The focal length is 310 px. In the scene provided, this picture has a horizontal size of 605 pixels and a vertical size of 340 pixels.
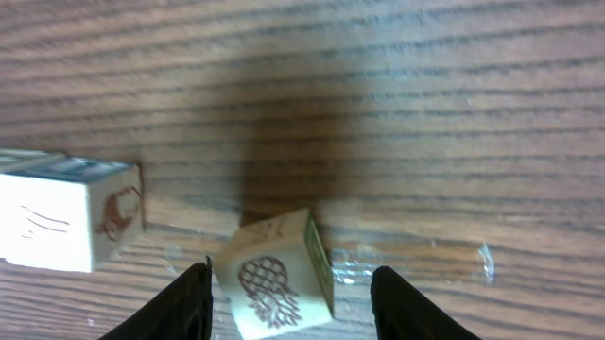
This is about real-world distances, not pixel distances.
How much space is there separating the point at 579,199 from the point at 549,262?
2.6 cm

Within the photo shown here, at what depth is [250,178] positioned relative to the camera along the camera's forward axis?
0.386 ft

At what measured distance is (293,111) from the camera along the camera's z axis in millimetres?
111

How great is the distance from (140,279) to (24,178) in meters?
0.06

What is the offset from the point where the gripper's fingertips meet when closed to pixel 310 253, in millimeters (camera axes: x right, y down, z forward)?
(3, -9, -1)

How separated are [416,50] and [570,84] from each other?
0.172 ft

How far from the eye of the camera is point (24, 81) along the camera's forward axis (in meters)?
0.12

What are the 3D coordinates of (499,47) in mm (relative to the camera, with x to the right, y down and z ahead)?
(66, -40, 101)

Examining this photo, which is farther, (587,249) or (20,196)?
(587,249)

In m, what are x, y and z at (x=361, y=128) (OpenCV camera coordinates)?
(0.022, -0.014, 0.110)

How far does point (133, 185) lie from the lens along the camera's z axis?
0.380ft

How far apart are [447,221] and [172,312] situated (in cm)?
9.7

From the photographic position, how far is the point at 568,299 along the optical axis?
118mm

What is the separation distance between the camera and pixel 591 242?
0.369 ft

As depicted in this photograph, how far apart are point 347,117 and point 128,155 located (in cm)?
8.6

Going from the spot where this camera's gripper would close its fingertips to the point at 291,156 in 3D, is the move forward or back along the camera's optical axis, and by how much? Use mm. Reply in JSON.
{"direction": "forward", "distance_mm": 20}

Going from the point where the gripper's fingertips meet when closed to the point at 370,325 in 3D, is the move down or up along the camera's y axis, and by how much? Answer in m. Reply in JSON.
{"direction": "down", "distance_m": 0.031}

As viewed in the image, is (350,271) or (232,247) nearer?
(232,247)

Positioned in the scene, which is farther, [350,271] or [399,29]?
[350,271]

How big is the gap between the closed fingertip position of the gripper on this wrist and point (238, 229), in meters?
0.03

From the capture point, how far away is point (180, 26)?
0.11 m

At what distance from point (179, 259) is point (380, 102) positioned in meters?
0.10

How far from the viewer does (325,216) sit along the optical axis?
0.12 meters

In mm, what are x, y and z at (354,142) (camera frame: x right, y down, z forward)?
(20, -10, 112)

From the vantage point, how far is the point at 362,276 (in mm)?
123
